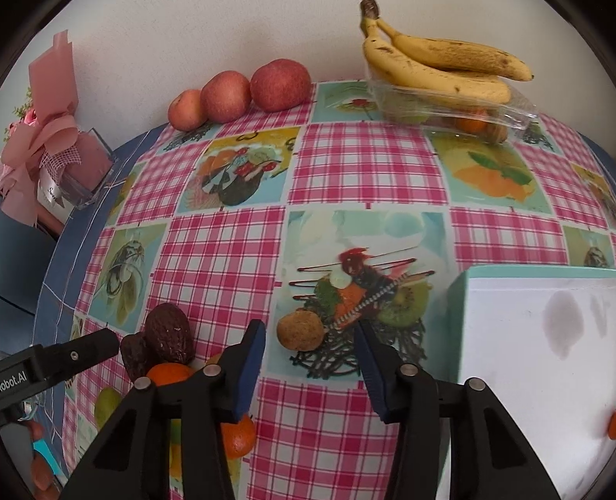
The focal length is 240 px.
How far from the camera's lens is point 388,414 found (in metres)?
0.060

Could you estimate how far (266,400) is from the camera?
0.123 metres

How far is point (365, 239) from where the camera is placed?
15.8 cm

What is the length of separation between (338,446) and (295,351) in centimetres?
6.6

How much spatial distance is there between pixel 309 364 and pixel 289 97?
28.3 centimetres

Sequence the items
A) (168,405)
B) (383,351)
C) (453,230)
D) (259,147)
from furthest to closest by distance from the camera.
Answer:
1. (259,147)
2. (453,230)
3. (383,351)
4. (168,405)

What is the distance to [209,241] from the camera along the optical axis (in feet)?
0.617

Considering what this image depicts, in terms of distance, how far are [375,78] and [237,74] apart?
191 millimetres

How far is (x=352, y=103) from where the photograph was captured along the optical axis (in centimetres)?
25.2

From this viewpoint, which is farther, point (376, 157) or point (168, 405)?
point (376, 157)

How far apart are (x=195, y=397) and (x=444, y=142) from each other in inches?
10.33

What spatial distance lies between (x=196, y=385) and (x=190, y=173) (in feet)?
0.783

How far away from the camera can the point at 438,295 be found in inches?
5.19

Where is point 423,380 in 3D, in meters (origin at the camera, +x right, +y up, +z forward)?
(0.039, -0.044, 0.065)

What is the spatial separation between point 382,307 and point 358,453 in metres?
0.092

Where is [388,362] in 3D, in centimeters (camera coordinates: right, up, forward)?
(3.0, -4.1, 7.8)

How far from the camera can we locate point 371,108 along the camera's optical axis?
24.0 centimetres

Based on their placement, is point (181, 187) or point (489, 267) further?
point (181, 187)

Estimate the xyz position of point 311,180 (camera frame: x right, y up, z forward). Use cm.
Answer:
(0.3, 5.8, 19.1)

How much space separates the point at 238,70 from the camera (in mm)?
290

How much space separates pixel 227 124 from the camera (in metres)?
0.290

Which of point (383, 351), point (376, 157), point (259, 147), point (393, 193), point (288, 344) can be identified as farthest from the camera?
point (259, 147)
